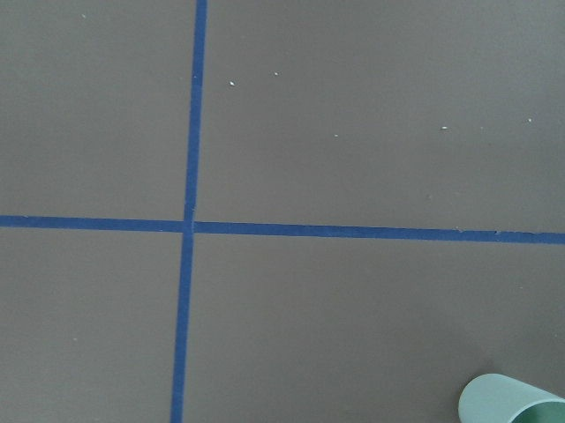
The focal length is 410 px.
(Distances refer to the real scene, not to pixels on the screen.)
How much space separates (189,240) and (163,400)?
135mm

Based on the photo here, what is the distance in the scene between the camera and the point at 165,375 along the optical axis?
0.342 metres

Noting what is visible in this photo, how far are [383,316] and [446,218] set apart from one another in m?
0.099

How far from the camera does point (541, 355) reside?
0.347 metres

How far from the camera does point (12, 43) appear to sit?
13.95 inches

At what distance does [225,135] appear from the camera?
13.90 inches

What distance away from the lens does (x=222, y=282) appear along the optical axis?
0.347 m

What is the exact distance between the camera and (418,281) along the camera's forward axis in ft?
1.145

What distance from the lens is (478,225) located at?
35.2 centimetres

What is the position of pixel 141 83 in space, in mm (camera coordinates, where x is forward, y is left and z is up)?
(354, 122, 113)

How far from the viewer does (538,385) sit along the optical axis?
0.346 metres

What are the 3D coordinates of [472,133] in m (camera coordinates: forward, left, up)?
(0.356, -0.164, 0.070)

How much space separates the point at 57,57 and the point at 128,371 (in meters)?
0.275

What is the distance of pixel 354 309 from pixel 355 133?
15.1 cm

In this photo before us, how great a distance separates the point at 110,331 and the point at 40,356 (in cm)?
6.2

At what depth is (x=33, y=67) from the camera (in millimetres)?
354

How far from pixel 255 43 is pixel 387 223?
193 mm

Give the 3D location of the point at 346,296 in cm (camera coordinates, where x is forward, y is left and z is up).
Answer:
(34.8, -5.4, -7.0)
